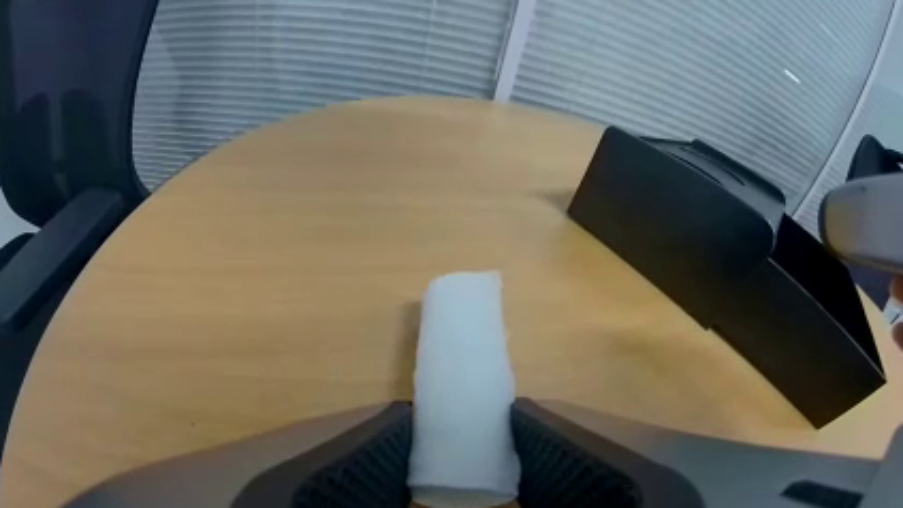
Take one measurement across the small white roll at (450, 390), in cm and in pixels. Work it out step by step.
Actual size ≈ 3.2 cm
Opposite edges: (413, 390), (513, 390)
Size in the image = 513 - 413 = 100 px
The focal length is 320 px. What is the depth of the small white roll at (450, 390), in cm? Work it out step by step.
Distance = focal length * actual size / size in the image = 320 * 3.2 / 100 = 10.2 cm
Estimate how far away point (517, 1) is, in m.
0.505
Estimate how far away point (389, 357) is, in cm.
12.8
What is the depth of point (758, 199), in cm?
24.1
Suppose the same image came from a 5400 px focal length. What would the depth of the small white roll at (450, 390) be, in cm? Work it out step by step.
Distance = focal length * actual size / size in the image = 5400 * 3.2 / 100 = 172.8 cm
